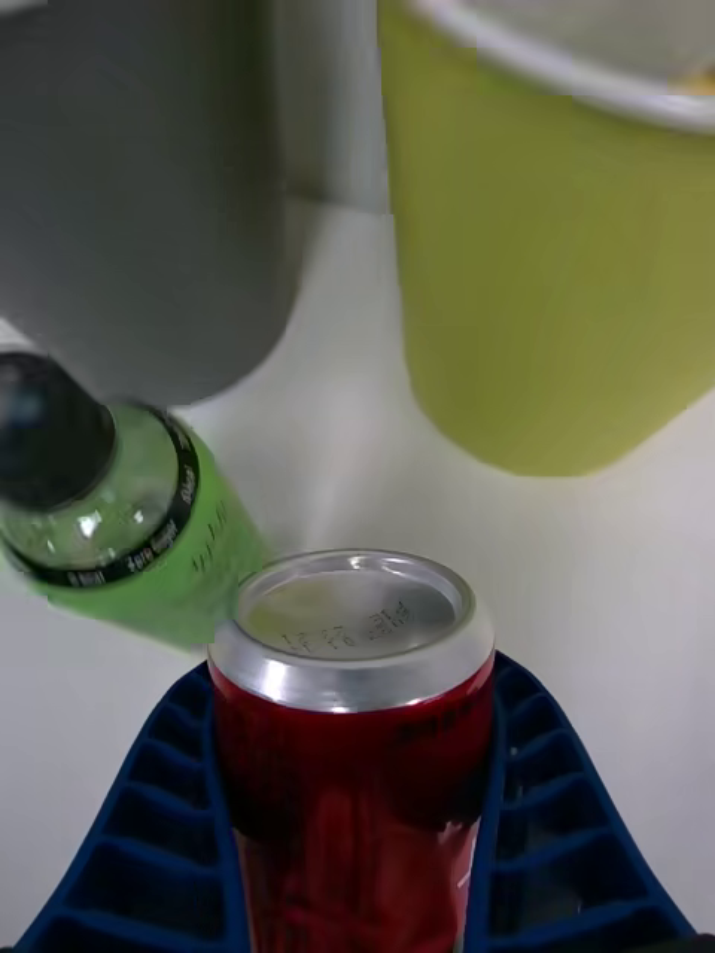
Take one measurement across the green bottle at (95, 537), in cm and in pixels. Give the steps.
Actual size ≈ 5.9 cm
Opposite edges: (63, 607), (154, 409)
Size in pixels = √((154 − 63)² + (607 − 409)²) = 218 px
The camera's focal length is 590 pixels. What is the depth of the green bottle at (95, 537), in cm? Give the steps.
Distance = focal length × actual size / size in pixels = 590 × 5.9 / 218 = 16.0 cm
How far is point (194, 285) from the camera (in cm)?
26.7
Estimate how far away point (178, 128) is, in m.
0.196
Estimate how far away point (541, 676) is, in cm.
29.0
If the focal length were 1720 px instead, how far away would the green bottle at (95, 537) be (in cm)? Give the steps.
Distance = focal length × actual size / size in pixels = 1720 × 5.9 / 218 = 46.6 cm
